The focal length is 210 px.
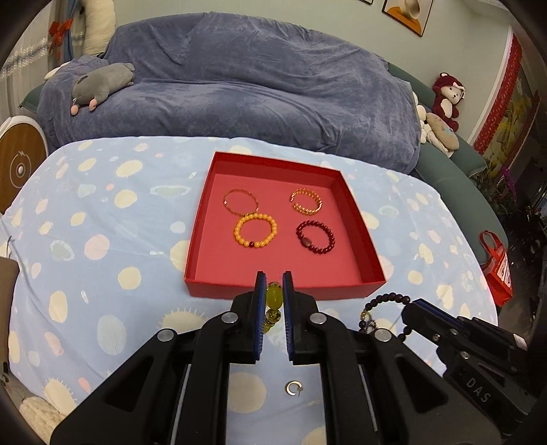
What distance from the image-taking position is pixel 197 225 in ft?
0.81

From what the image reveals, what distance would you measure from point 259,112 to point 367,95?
2.557 feet

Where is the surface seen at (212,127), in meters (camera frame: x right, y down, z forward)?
(-0.258, -0.399, 0.800)

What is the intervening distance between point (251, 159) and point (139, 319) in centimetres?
30.8

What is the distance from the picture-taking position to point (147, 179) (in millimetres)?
335

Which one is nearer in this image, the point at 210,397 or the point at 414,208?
the point at 210,397

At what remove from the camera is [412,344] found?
0.746 feet

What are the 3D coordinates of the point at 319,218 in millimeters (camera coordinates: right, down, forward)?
(79, -6, 360)

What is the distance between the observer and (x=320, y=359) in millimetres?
64

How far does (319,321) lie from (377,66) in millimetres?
1763

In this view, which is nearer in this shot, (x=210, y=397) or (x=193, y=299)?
(x=210, y=397)

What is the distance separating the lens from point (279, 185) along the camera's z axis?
0.40 metres

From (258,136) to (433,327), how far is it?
0.90 m

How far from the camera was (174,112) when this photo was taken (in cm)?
73.5

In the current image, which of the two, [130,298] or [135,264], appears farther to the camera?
[135,264]

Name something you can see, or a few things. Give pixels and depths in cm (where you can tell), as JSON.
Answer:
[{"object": "grey plush toy", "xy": [99, 84]}, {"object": "dark bead bracelet", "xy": [386, 301]}, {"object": "yellow bead bracelet", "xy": [274, 297]}, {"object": "blue-covered sofa", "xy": [256, 86], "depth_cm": 99.7}, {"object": "small ring", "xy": [294, 389]}, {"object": "thin gold bangle", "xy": [240, 202]}]

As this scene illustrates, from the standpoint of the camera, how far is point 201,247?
0.27 m

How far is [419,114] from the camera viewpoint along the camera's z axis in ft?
4.36
